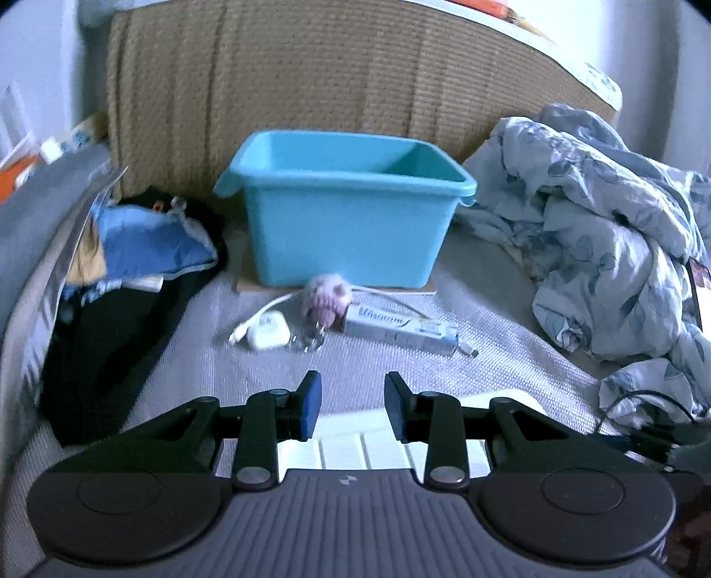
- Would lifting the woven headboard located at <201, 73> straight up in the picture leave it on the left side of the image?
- yes
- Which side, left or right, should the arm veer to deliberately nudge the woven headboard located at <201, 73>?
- left
